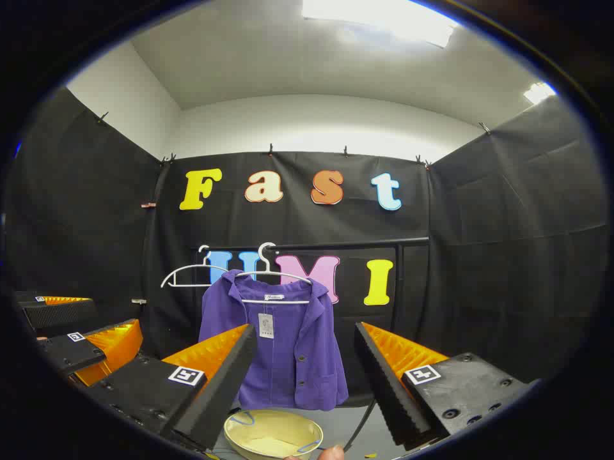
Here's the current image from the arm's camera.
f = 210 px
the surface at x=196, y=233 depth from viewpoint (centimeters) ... 109.8
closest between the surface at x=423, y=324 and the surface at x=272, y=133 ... surface at x=423, y=324
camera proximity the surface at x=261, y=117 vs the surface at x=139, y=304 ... surface at x=139, y=304
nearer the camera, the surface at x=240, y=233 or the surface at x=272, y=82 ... surface at x=240, y=233
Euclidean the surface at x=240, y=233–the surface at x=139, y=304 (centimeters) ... 86.9
